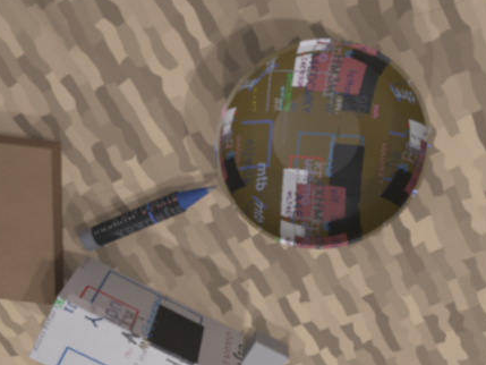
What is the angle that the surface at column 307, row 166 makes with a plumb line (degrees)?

90°.

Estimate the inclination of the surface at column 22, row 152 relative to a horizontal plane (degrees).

1°.

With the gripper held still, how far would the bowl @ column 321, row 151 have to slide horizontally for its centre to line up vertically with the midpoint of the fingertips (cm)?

4 centimeters.

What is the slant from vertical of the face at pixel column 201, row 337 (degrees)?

0°.

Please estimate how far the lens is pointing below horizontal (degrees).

72°.

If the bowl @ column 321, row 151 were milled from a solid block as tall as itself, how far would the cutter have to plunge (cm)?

5 centimeters.

